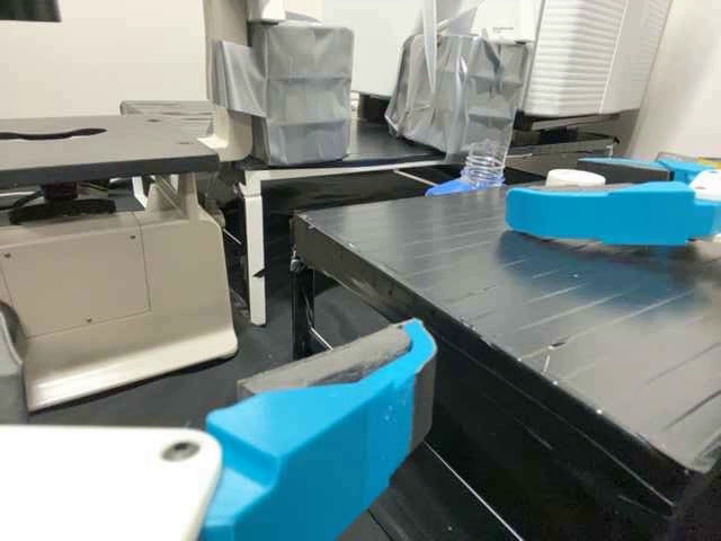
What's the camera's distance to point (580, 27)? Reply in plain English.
The distance from the camera to point (580, 27) is 51.4 cm.
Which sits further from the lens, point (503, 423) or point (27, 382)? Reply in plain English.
Measured from the camera, the farther of point (27, 382) and point (503, 423) is point (27, 382).
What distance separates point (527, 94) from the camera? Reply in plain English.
From the lens, point (527, 94) is about 54.2 cm away.
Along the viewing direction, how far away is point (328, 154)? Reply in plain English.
From where the picture was taken, point (328, 154) is about 44.5 cm away.
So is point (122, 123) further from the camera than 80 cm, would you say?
No
